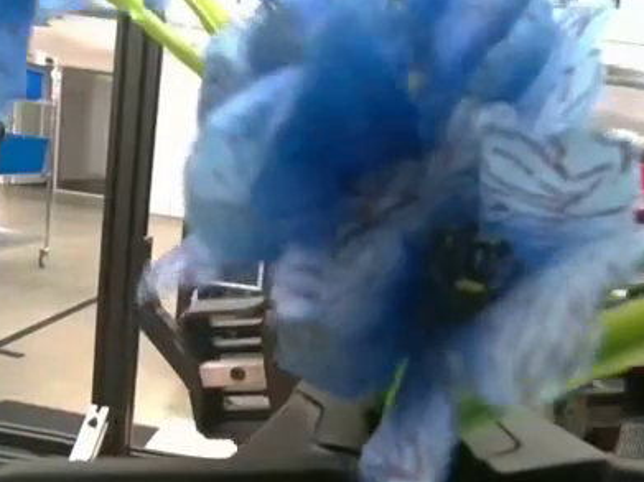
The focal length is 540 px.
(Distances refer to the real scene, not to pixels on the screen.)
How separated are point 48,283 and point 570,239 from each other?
4406 mm

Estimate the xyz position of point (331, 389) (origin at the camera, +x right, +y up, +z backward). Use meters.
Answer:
(0.001, -0.021, -0.073)

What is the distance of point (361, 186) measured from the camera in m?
0.078

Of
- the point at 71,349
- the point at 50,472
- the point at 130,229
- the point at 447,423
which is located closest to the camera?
the point at 50,472

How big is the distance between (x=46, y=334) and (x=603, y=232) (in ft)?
11.573

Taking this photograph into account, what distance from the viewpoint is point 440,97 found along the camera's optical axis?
0.244 ft

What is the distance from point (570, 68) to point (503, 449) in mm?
51

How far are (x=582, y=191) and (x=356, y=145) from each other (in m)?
0.031

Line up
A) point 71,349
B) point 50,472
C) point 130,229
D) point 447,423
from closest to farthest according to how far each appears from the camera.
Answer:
point 50,472, point 447,423, point 130,229, point 71,349

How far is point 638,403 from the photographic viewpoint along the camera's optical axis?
0.210 m

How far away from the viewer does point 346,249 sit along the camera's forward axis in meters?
0.078

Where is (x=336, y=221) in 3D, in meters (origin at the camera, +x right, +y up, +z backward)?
(0.002, 0.003, -0.078)

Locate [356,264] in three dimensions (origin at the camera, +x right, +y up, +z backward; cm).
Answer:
(0.5, -0.3, -7.7)

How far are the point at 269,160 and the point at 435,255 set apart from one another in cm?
2.7

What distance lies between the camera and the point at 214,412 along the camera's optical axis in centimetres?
21.9

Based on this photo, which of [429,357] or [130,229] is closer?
[429,357]

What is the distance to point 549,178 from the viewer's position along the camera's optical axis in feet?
0.232

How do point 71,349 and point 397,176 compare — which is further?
point 71,349

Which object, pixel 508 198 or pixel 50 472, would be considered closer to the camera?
pixel 50 472

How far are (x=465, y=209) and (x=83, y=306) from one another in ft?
12.955

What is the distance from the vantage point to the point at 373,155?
7.6 cm

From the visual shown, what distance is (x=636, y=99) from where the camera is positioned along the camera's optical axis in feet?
13.942

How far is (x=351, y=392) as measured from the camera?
0.072 m
